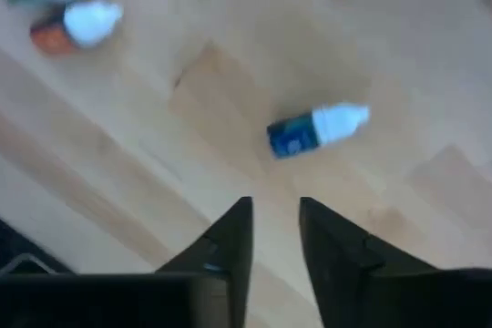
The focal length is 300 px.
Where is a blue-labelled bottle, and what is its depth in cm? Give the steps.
Pixel: (302, 133)
Edges: (270, 144), (369, 110)
Size in the image = √((369 - 270)² + (144 - 110)²) = 105 px
True size ≈ 5.2 cm
Distance = focal length · true size / size in the image = 300 · 5.2 / 105 = 14.9 cm
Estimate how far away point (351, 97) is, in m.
0.145
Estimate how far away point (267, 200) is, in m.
0.181
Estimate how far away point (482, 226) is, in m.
0.159
